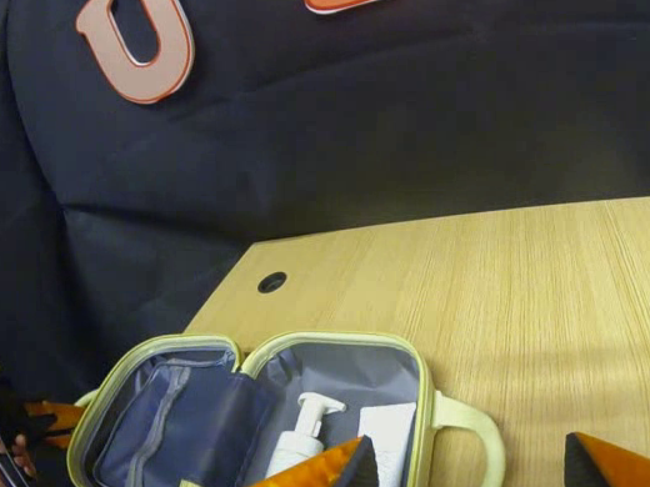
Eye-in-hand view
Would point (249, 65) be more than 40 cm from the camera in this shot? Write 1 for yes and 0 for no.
1
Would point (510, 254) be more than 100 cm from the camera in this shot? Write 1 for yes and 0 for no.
0
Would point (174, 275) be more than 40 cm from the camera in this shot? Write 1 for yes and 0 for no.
1
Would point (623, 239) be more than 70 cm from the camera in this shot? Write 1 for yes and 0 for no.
0
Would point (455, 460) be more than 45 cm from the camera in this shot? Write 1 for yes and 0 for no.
0
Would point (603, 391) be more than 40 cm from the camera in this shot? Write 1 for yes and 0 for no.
0
